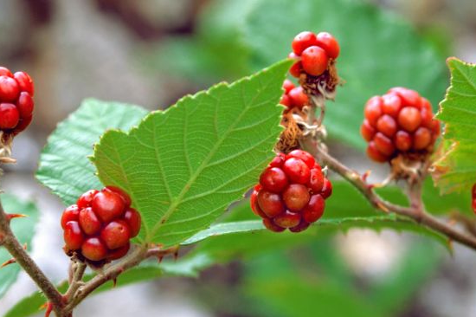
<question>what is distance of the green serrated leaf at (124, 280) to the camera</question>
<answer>18.9 centimeters.</answer>
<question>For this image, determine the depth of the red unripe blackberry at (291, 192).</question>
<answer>16.4 centimeters.</answer>
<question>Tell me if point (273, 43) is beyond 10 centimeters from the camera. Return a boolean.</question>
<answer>True</answer>
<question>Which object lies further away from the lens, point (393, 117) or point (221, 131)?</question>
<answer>Point (393, 117).</answer>
